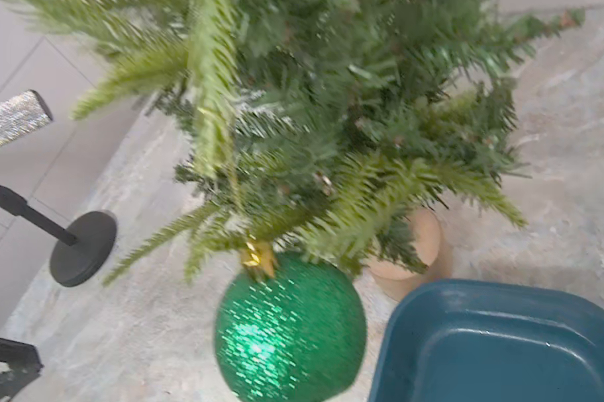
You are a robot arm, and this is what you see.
Does the teal tray at column 510, row 372 come after or before the image centre in a right-to-left scan? Before.
In a selfie-style mirrored version of this photo, is the teal tray at column 510, row 372 on the right side? No.
